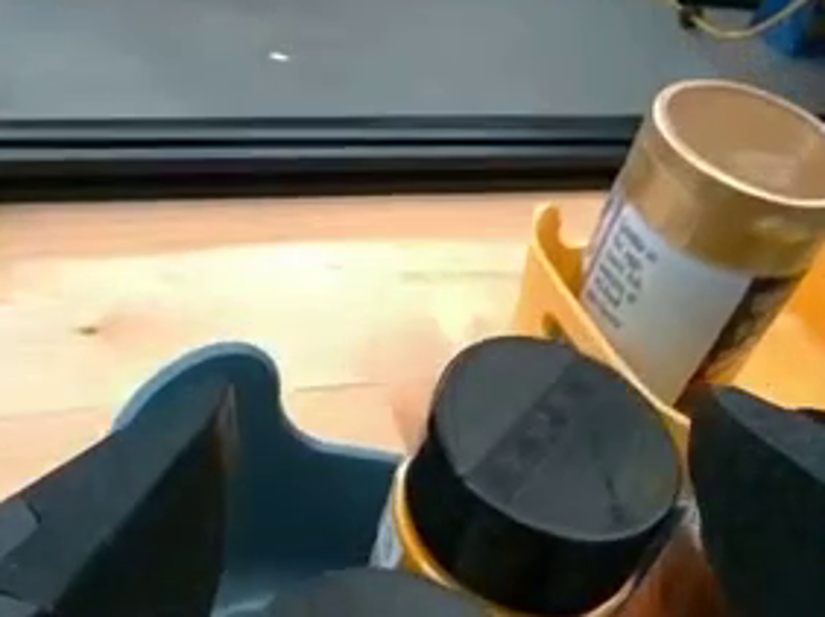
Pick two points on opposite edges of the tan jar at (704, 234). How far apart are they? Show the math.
Real size ≈ 5.6 cm
Opposite edges: (618, 174), (787, 293)
Size in the image = √((787 - 618)² + (293 - 174)²) = 207 px
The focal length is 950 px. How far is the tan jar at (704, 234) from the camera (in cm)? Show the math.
Depth = focal length · real size / size in the image = 950 · 5.6 / 207 = 25.7 cm
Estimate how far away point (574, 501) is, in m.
0.155
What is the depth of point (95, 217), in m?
0.356
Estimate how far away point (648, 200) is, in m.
0.261
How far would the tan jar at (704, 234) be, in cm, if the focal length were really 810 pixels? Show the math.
Depth = focal length · real size / size in the image = 810 · 5.6 / 207 = 21.9 cm
